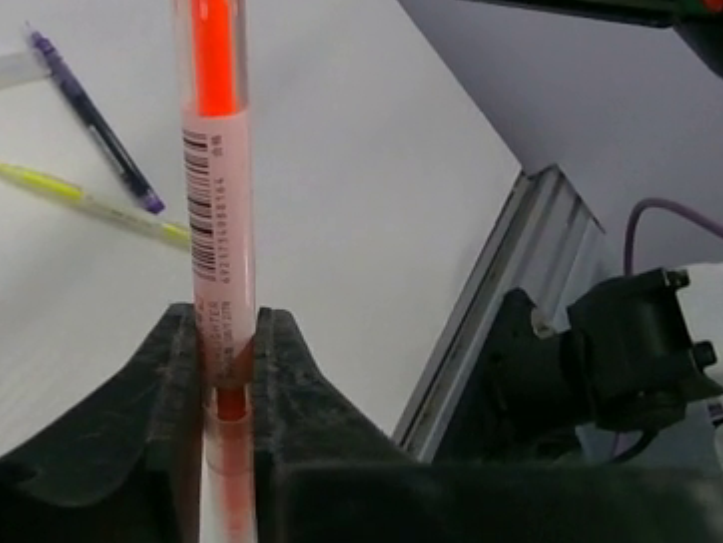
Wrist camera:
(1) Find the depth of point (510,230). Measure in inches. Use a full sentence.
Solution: Along the camera's viewing axis, point (510,230) is 27 inches out.
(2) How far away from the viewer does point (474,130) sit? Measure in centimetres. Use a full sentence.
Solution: Measured from the camera, point (474,130) is 72 centimetres away.
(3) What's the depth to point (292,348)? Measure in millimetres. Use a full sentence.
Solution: Point (292,348) appears at a camera distance of 118 millimetres.
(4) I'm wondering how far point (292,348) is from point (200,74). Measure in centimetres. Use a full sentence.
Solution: A string stretched from point (200,74) to point (292,348) would measure 4 centimetres.
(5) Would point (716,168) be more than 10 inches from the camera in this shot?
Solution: yes
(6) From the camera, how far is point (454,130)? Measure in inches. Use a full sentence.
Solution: Point (454,130) has a depth from the camera of 27 inches.
